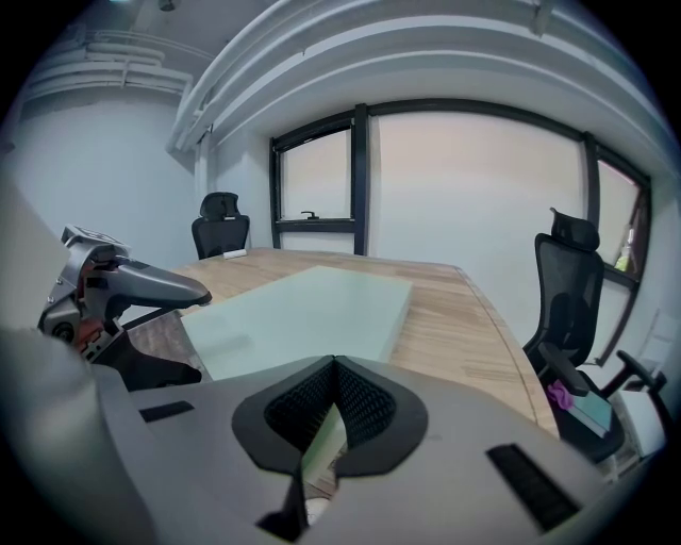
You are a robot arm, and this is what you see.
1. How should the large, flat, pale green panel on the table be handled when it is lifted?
It should be gripped firmly at opposite edges and kept level while it is raised.
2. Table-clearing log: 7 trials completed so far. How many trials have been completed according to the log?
7 trials
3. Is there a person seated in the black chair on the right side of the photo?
No, nobody is seated in that chair.
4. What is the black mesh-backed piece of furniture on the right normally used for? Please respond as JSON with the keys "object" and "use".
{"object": "office chair", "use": "sitting at a desk or table"}
5. Is the point at (x=414, y=223) in front of the table at (x=468, y=320), as seen from the camera?
nope
